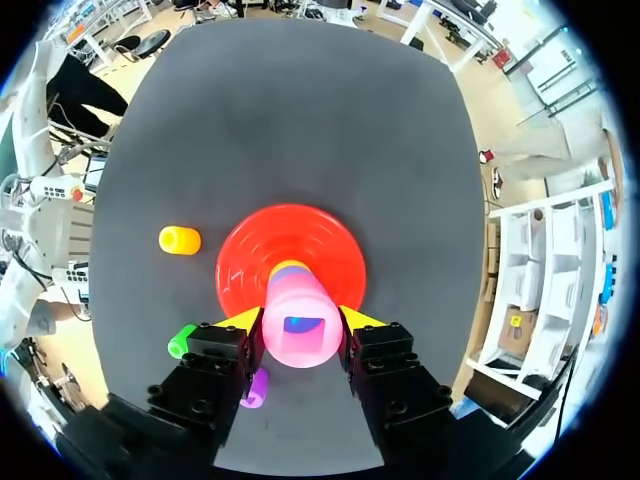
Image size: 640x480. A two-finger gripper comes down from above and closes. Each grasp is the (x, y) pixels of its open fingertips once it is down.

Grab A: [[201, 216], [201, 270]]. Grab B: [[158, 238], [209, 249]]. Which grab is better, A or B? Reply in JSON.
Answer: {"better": "B", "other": "slips"}

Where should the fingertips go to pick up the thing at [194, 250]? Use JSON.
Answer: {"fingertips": [[182, 263], [185, 219]]}

